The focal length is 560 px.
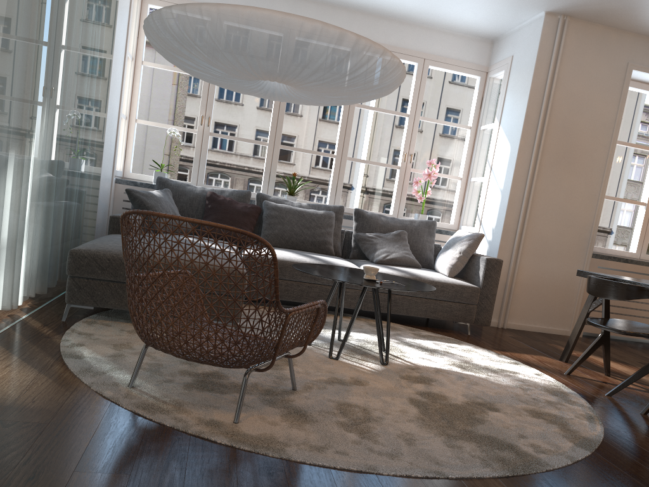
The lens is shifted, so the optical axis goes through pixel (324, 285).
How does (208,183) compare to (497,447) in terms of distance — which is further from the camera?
(208,183)

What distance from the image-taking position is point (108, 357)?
2.54 metres

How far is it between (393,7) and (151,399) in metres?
4.59

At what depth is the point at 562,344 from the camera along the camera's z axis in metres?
4.83

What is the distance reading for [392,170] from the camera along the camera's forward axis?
180 ft

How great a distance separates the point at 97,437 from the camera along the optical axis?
177 centimetres

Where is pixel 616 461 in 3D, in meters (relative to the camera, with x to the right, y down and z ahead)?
(1.19, 0.71, 2.27)

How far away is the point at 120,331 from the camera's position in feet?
9.87

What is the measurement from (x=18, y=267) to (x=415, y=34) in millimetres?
4439

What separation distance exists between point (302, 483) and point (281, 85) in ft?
7.89

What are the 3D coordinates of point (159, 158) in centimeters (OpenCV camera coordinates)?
(-1742, -1338, 5915)

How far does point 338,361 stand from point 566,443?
122cm

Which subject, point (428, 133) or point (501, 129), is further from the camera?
point (428, 133)

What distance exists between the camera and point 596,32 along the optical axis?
4951 mm

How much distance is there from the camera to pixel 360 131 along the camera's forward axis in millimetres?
57294

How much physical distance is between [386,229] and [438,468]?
345cm

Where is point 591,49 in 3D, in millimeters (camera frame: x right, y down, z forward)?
(2367, -2095, 4966)

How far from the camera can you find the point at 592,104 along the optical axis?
16.6ft

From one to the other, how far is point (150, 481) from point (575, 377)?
9.80ft

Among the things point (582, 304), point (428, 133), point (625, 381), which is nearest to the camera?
point (625, 381)

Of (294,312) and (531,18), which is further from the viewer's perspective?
(531,18)

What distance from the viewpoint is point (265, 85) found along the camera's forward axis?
330 centimetres

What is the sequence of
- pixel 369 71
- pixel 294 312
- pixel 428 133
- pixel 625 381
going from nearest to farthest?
pixel 294 312, pixel 369 71, pixel 625 381, pixel 428 133
